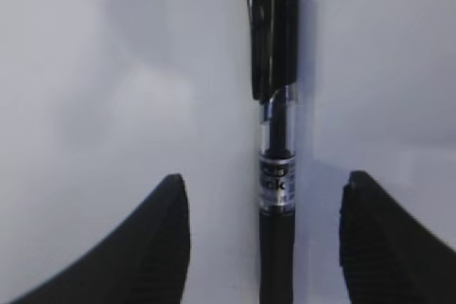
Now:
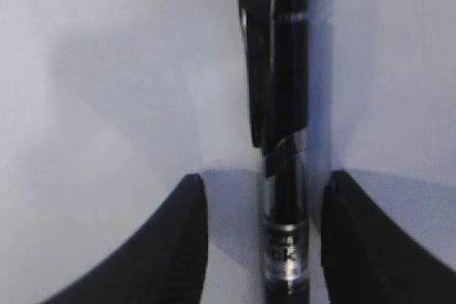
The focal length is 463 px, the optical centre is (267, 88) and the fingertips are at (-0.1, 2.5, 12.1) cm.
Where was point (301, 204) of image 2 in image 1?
[290, 143]
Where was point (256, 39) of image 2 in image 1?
[259, 11]
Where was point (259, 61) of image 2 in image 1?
[260, 29]
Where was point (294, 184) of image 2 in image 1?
[284, 126]
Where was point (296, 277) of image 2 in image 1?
[285, 203]
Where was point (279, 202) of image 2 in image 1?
[272, 141]
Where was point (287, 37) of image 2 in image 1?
[282, 10]
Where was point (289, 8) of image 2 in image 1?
out of view
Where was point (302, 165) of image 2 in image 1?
[291, 111]
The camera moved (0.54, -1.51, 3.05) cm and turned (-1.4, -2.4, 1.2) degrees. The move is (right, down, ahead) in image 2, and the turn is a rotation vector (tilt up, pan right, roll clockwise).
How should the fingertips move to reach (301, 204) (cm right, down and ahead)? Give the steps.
Match in image 1: (290, 143)
Lens distortion: small
Corrected for the turn = (290, 143) rotated by (1.4, 2.4, -1.2) degrees = (310, 131)
Shift in y = 131 - 204 = -73 px
Pixels from centre = 131 - 88 = 43 px
Depth = (focal length · move down - pixels from centre · move ahead) / shift = (463 · (-1.51) - 43 · 3.05) / (-73) = (-699.13 - 131.15) / (-73) = -830.28 / (-73) = 11.4 cm
Right of the camera = (x - centre x) · depth / focal length = (301 - 267) · 11.4 / 463 = 0.8 cm
Down from the camera = (y - centre y) · depth / focal length = (204 - 88) · 11.4 / 463 = 2.9 cm
Offset = (right, down, depth) - fingertips = (0.8, 2.9, 11.4) - (-0.1, 2.5, 12.1) = (0.9, 0.4, -0.7) cm
If I closed now, would that point be between the fingertips? yes
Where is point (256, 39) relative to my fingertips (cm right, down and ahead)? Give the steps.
Match in image 1: (259, 11)
Lens distortion: small
Corrected for the turn = (259, 11) rotated by (1.4, 2.4, -1.2) degrees = (277, -1)
Shift in y = -1 - 39 = -40 px
Pixels from centre = -1 - 88 = -89 px
Depth = (focal length · move down - pixels from centre · move ahead) / shift = (463 · (-1.51) - (-89) · 3.05) / (-40) = (-699.13 - (-271.45)) / (-40) = -427.68 / (-40) = 10.7 cm
Right of the camera = (x - centre x) · depth / focal length = (256 - 267) · 10.7 / 463 = -0.3 cm
Down from the camera = (y - centre y) · depth / focal length = (39 - 88) · 10.7 / 463 = -1.1 cm
Offset = (right, down, depth) - fingertips = (-0.3, -1.1, 10.7) - (-0.1, 2.5, 12.1) = (-0.2, -3.6, -1.4) cm
If I closed now, would that point be between the fingertips? no
